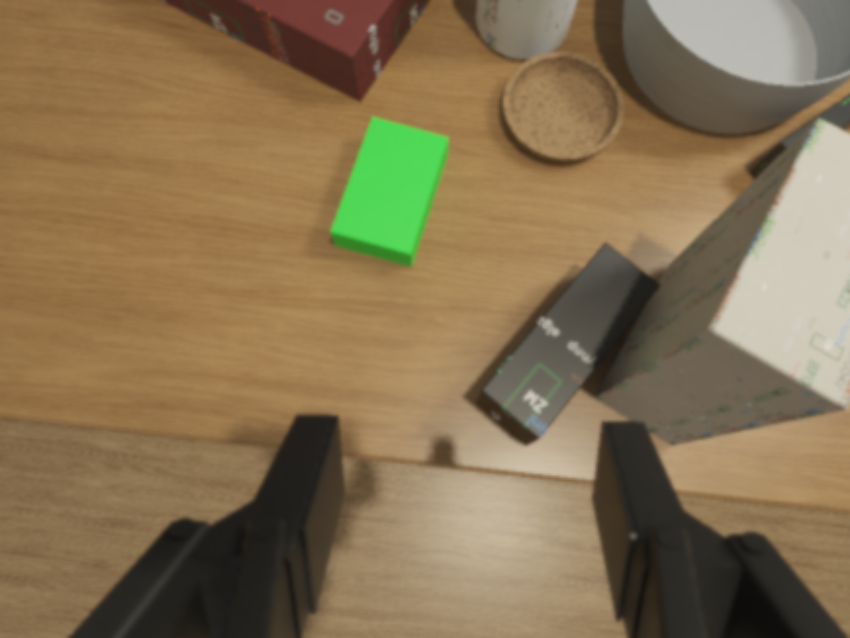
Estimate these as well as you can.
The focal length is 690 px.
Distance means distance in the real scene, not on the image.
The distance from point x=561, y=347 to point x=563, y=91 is 19.8 cm.
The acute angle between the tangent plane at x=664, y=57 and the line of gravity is 6°.
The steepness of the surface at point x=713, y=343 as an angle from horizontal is 89°.
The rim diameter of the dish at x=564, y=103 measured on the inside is 7.2 cm.
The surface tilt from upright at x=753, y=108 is 8°.
